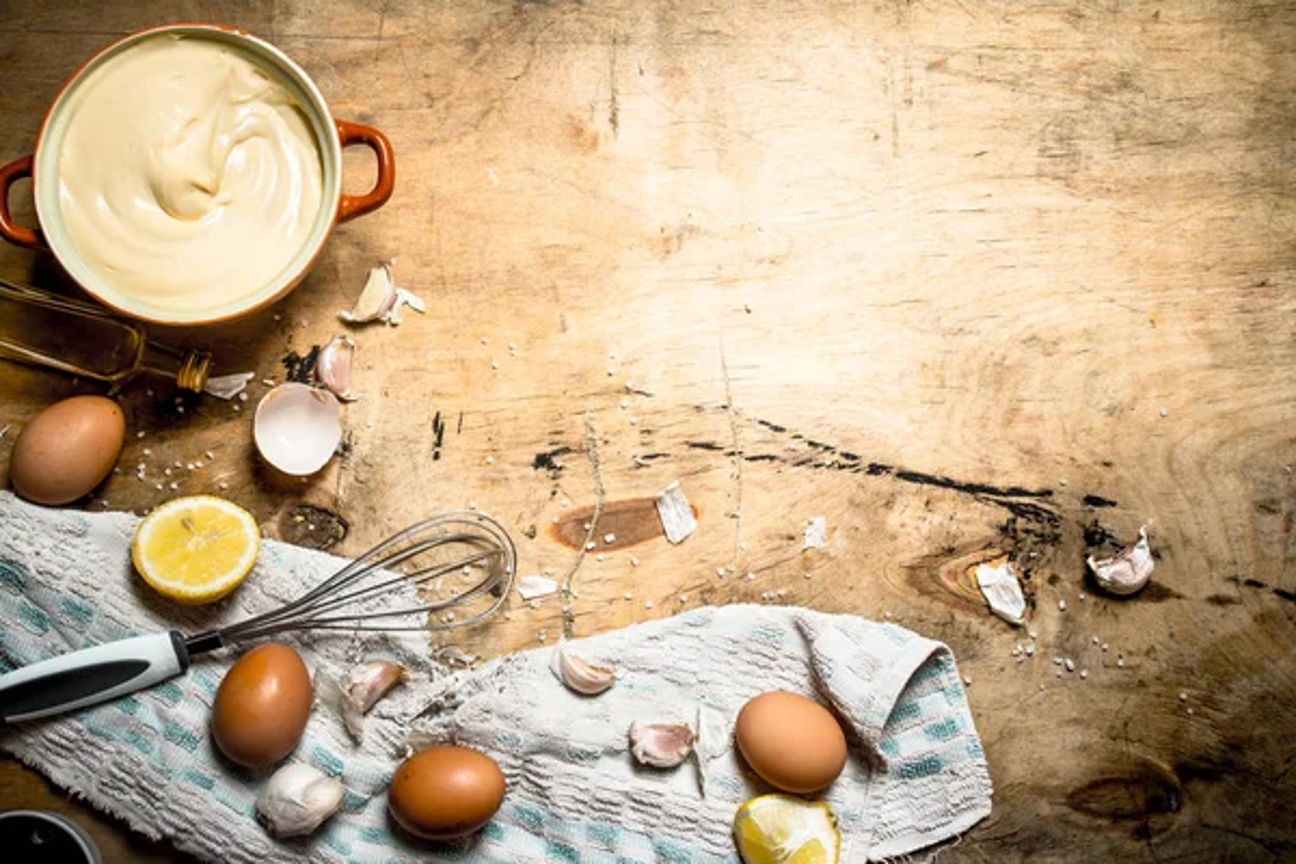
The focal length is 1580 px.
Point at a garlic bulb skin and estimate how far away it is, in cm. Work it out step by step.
Location: (299, 800)
Endpoints: (258, 817), (340, 783)
Span in the image = √((340 - 258)² + (817 - 783)²) = 89 px
Physical span ≈ 4.1 cm
Distance from the camera = focal length · physical span / span in the image = 1580 · 4.1 / 89 = 72.8 cm
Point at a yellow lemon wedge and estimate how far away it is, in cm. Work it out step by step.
Location: (195, 547)
Endpoints: (132, 558), (260, 536)
Span in the image = √((260 - 132)² + (558 - 536)²) = 130 px
Physical span ≈ 6.0 cm
Distance from the camera = focal length · physical span / span in the image = 1580 · 6.0 / 130 = 72.9 cm
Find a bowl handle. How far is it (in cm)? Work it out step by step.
Location: (383, 169)
Endpoints: (363, 214), (368, 126)
Span in the image = √((368 - 363)² + (214 - 126)²) = 88 px
Physical span ≈ 4.1 cm
Distance from the camera = focal length · physical span / span in the image = 1580 · 4.1 / 88 = 73.6 cm
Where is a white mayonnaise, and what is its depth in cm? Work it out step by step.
Location: (186, 173)
Endpoints: (130, 48), (243, 297)
Span in the image = √((243 - 130)² + (297 - 48)²) = 273 px
Physical span ≈ 12.5 cm
Distance from the camera = focal length · physical span / span in the image = 1580 · 12.5 / 273 = 72.3 cm
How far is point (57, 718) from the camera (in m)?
0.733
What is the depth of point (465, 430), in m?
0.769
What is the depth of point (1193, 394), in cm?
79.1
